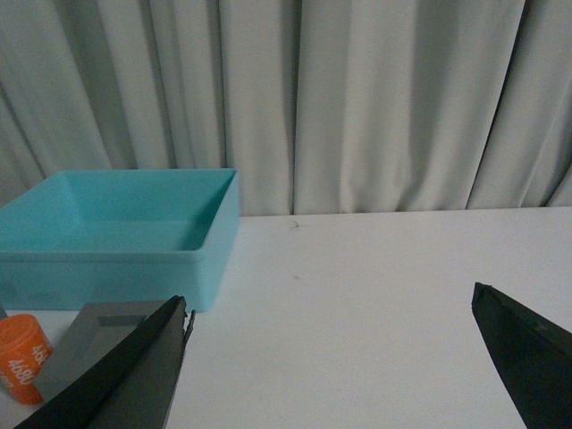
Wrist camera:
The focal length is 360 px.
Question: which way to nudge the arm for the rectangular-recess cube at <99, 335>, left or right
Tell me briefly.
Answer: Compared with the jaws, the rectangular-recess cube at <99, 335> is off to the left.

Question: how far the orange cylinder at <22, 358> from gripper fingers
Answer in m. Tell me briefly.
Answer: The separation between the fingertips and the orange cylinder at <22, 358> measures 0.353 meters.

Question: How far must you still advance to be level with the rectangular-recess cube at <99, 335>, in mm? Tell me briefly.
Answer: The approach depth from the fingertips to the rectangular-recess cube at <99, 335> is about 163 millimeters.

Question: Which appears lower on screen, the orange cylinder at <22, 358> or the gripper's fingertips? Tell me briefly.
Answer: The orange cylinder at <22, 358> is lower in the camera image.

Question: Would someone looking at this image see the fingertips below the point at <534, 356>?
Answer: No.

